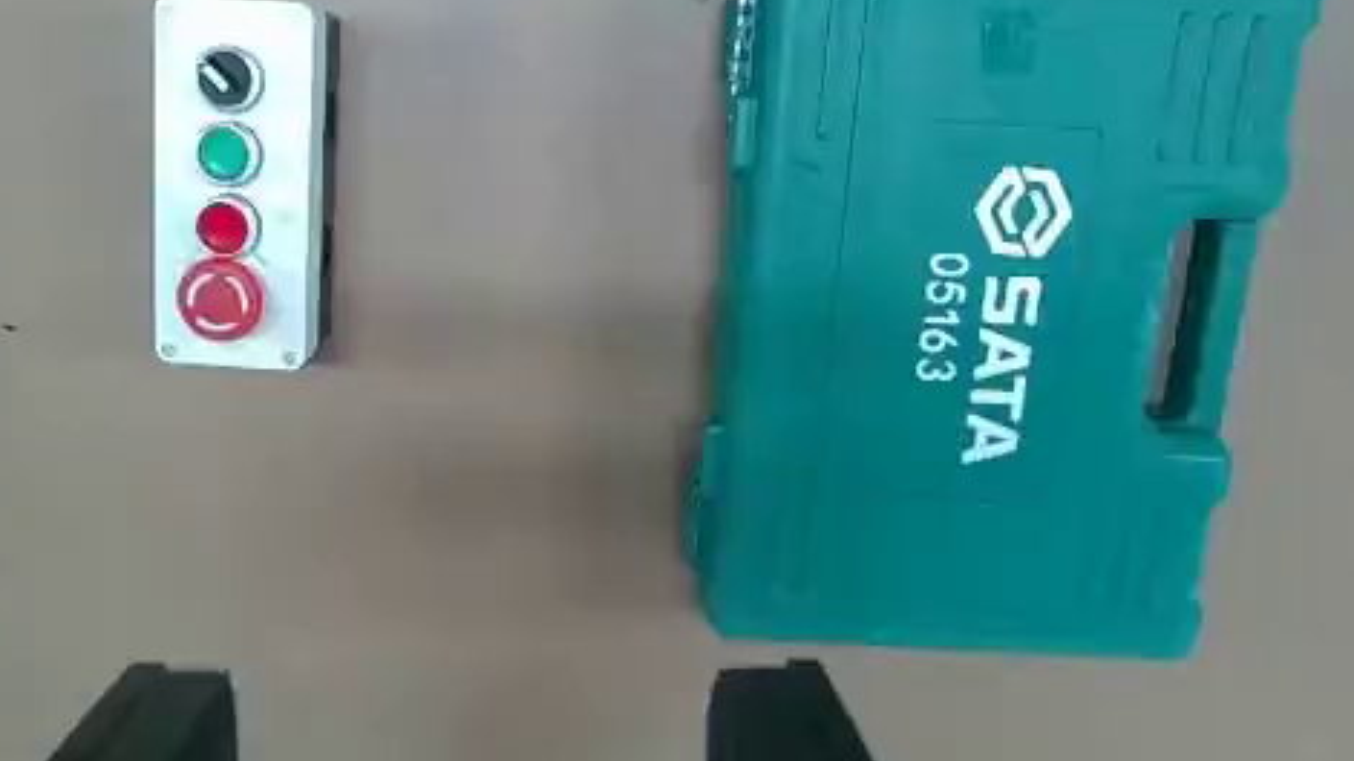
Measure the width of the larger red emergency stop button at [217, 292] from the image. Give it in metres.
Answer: 0.038
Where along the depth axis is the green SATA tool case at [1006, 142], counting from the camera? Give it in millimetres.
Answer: 501
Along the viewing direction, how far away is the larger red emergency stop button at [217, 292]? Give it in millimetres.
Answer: 508
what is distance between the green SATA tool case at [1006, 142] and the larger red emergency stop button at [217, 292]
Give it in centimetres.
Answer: 36.4
